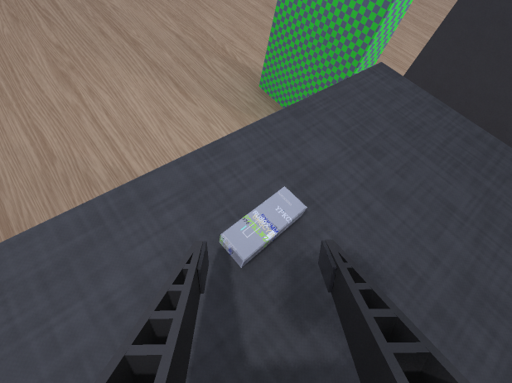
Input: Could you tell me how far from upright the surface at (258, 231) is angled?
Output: 90 degrees
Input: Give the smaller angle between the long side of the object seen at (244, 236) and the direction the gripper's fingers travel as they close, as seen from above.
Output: 42 degrees
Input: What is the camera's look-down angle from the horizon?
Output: 57 degrees
